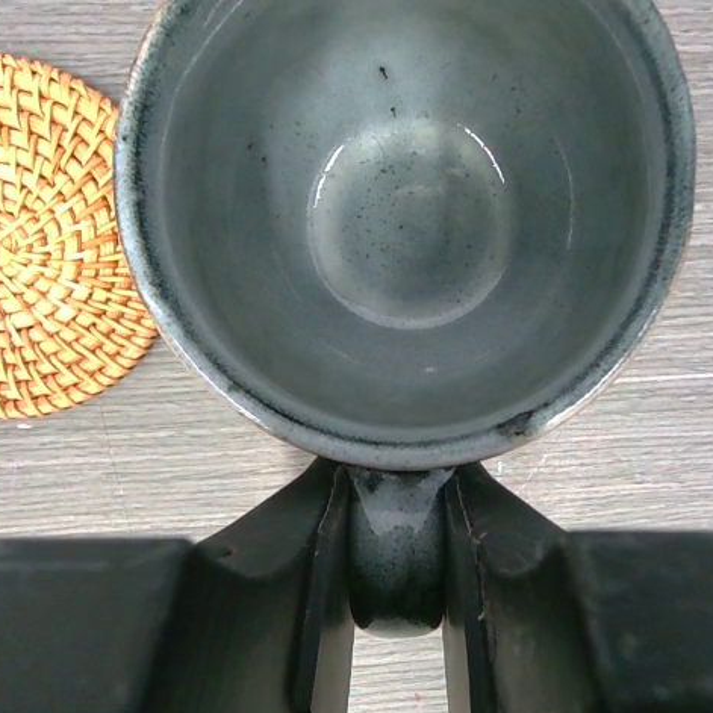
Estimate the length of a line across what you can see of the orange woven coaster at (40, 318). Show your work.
Physical span: about 9.5 cm
Edges: (43, 65), (43, 414)
Apparent span = 414 - 65 = 349 px
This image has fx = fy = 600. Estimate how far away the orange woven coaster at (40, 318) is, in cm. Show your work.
Distance from the camera = focal length * physical span / apparent span = 600 * 9.5 / 349 = 16.3 cm
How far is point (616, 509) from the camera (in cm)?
19.2
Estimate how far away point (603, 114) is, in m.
0.092
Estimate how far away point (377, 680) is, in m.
0.195
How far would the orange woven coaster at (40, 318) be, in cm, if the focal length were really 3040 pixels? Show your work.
Distance from the camera = focal length * physical span / apparent span = 3040 * 9.5 / 349 = 82.8 cm
